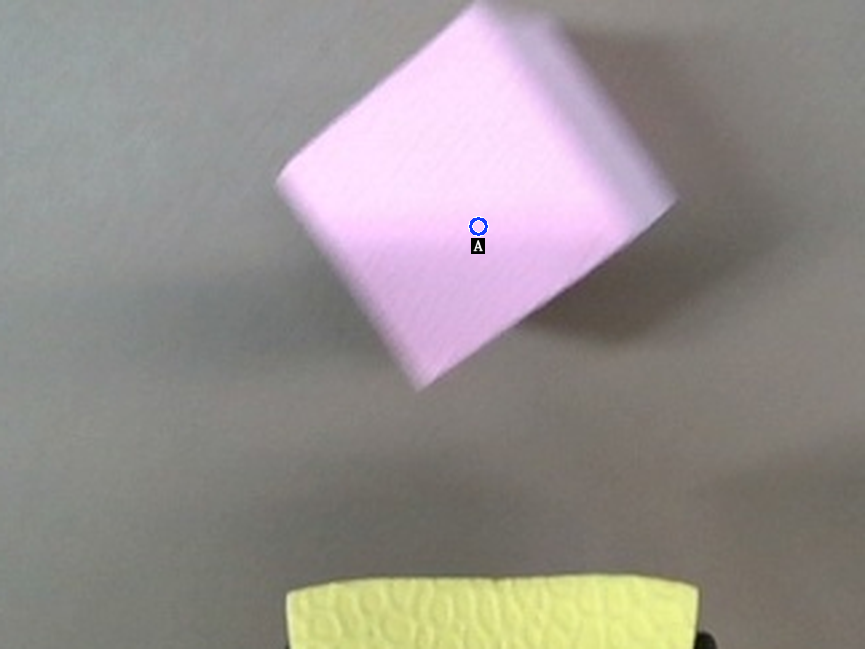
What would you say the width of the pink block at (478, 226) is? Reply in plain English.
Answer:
Edge to edge, the pink block at (478, 226) spans 6.0 cm.
